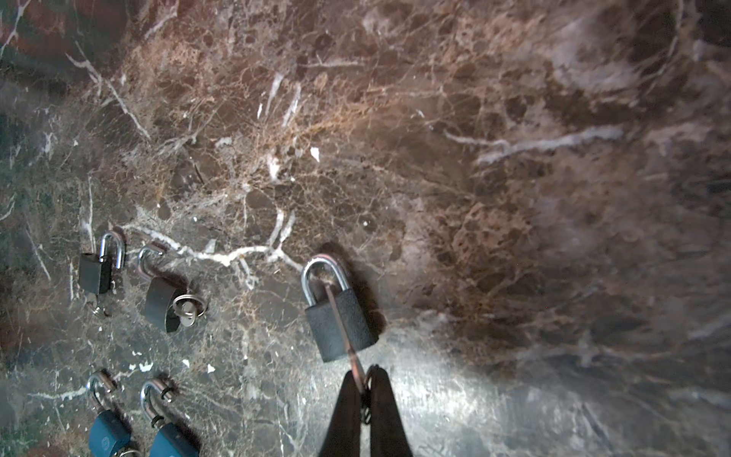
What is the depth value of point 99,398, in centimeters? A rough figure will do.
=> Looks like 26 cm.
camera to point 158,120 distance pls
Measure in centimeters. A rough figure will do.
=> Estimated at 20 cm.
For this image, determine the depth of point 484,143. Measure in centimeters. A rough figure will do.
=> About 11 cm.
